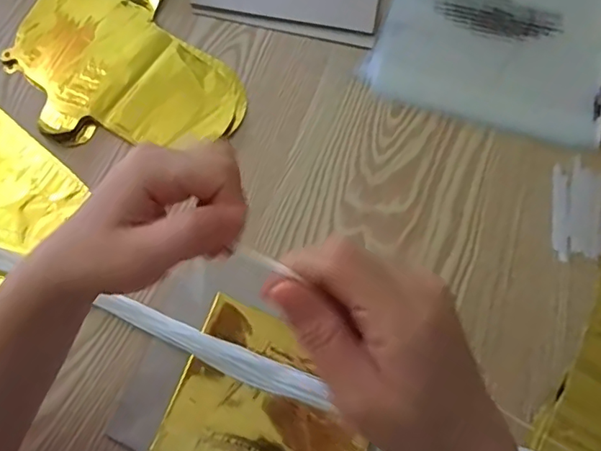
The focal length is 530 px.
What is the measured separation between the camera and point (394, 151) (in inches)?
19.68

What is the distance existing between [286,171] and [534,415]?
26.1 cm

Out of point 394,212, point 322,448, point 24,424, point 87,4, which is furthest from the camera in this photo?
point 87,4

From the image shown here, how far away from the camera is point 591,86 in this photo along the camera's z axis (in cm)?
53.7

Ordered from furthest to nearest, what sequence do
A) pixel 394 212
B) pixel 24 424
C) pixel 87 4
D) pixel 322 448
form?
pixel 87 4, pixel 394 212, pixel 322 448, pixel 24 424

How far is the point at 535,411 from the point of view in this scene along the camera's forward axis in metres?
0.43

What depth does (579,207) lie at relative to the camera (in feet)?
1.62

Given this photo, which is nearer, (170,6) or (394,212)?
(394,212)

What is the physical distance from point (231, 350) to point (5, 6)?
442 mm

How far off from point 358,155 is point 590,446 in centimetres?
27.0

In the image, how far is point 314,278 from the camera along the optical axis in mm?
205

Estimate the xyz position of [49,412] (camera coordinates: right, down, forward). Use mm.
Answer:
(-188, 138, 386)

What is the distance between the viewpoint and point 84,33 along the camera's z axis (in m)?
0.51

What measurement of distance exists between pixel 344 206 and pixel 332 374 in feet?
0.89

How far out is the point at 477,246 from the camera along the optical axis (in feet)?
1.55

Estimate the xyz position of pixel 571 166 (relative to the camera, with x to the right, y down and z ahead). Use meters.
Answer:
(0.231, -0.055, 0.507)

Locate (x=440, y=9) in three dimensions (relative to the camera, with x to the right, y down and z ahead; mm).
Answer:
(140, -225, 561)

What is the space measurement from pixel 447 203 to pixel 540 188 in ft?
0.27

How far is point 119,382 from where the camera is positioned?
1.309 ft

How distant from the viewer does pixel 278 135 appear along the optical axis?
49.5 centimetres

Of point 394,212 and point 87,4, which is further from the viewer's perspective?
point 87,4

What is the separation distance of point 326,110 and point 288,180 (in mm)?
82

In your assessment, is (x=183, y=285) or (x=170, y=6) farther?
(x=170, y=6)
